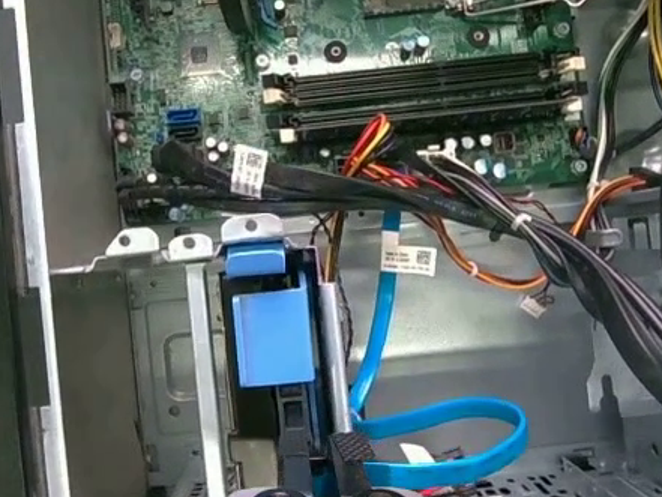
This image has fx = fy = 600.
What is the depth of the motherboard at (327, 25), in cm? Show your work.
Actual span ≈ 24.2 cm
Edges: (105, 25), (572, 25)
Span in pixels = 572 - 105 = 467 px
Depth = focal length × actual span / span in pixels = 600 × 24.2 / 467 = 31.1 cm
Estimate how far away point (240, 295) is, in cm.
16.9
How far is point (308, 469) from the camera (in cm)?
13.8
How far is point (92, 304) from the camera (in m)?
0.259
